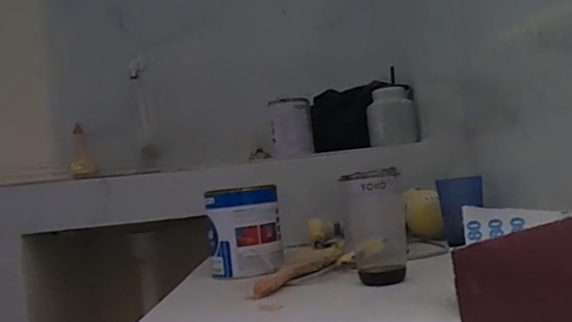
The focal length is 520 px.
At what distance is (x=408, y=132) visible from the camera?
3.731 ft

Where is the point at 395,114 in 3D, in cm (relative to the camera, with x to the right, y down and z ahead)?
(23.7, -10.1, 111.6)

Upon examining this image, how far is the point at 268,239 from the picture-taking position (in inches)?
29.22

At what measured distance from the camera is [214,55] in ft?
5.233

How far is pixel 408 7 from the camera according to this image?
1.188 metres

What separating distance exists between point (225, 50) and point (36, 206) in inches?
29.83

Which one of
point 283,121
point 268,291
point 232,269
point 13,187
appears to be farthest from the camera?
point 283,121

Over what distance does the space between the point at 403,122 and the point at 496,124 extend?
345mm

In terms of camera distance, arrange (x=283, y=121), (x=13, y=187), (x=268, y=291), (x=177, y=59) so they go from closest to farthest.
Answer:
(x=268, y=291) → (x=13, y=187) → (x=283, y=121) → (x=177, y=59)

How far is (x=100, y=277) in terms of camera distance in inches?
44.48

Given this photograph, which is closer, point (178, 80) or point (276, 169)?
point (276, 169)

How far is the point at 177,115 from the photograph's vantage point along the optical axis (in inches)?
61.21

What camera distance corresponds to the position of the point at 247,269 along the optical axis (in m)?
0.724

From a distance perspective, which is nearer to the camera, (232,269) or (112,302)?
(232,269)

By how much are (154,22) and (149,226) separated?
0.535m

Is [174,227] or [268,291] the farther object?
[174,227]

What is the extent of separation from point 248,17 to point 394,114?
0.693 m

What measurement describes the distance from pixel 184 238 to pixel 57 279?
255 millimetres

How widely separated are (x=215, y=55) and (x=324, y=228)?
2.812 ft

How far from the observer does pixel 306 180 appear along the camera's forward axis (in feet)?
3.436

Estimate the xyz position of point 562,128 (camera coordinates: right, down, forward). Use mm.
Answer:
(325, -39, 589)

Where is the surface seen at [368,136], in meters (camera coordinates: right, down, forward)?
(0.191, -0.055, 1.196)

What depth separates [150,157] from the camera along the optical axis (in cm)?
148.5
